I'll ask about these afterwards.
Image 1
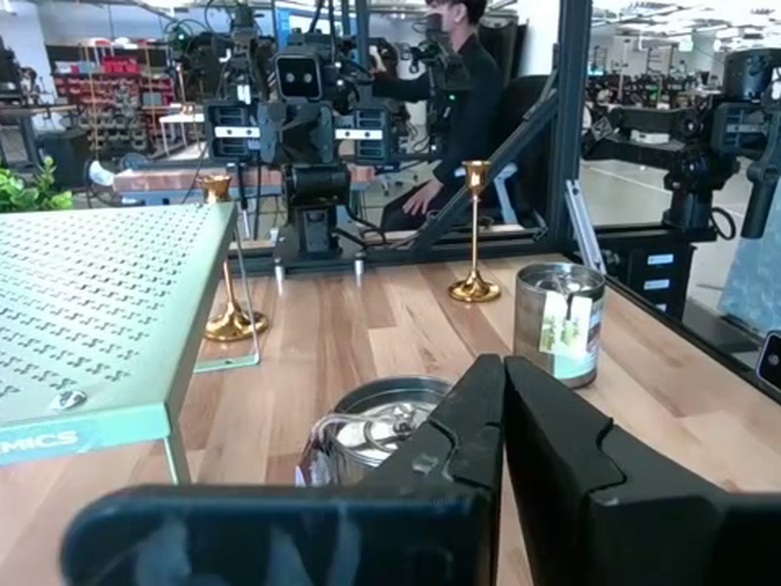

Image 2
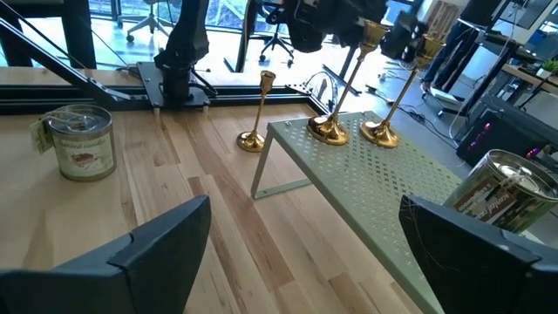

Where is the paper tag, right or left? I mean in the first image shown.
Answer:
Right
